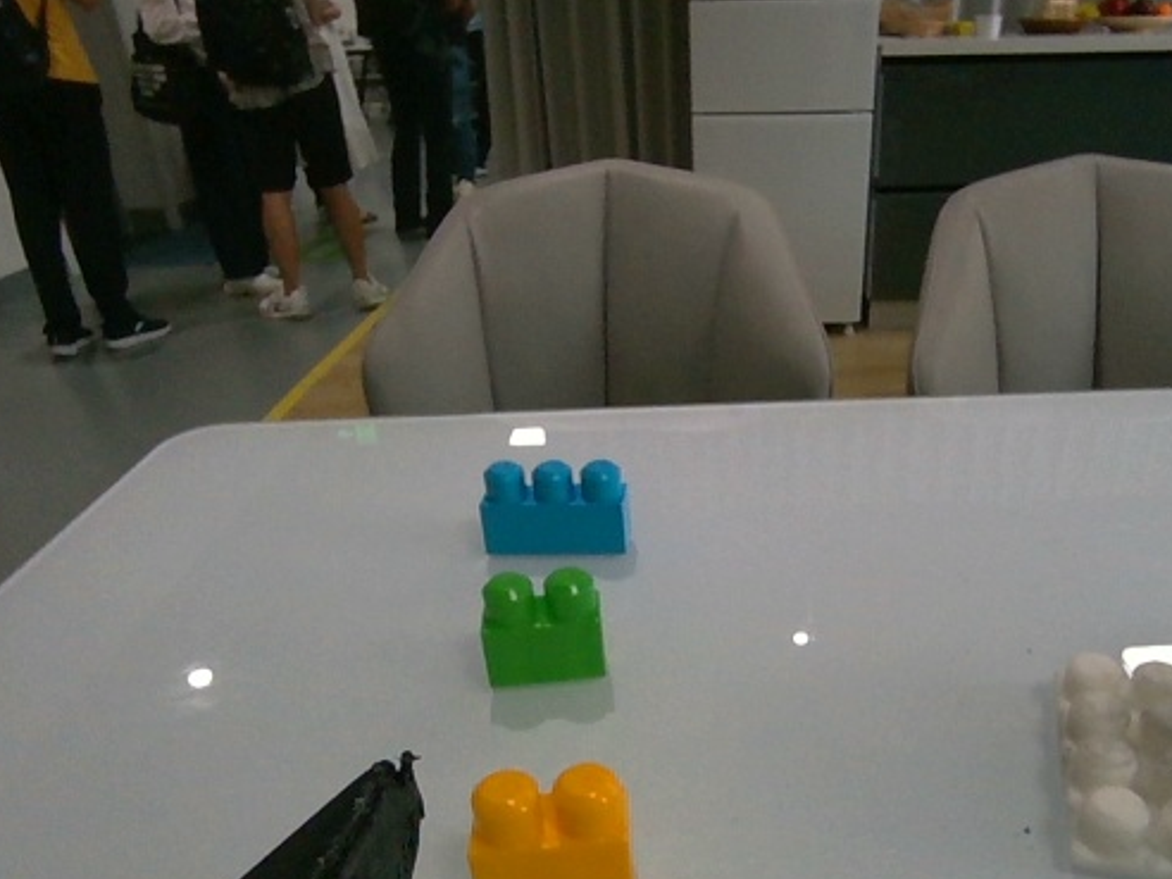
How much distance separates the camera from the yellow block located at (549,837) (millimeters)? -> The yellow block located at (549,837) sits about 370mm away.
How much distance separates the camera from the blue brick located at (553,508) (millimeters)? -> The blue brick located at (553,508) sits about 622mm away.
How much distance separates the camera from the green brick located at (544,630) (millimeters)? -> The green brick located at (544,630) sits about 503mm away.
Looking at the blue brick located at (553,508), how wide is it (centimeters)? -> My estimate is 6.4cm.
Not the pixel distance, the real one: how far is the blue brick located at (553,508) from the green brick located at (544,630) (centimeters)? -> Approximately 13.9cm.
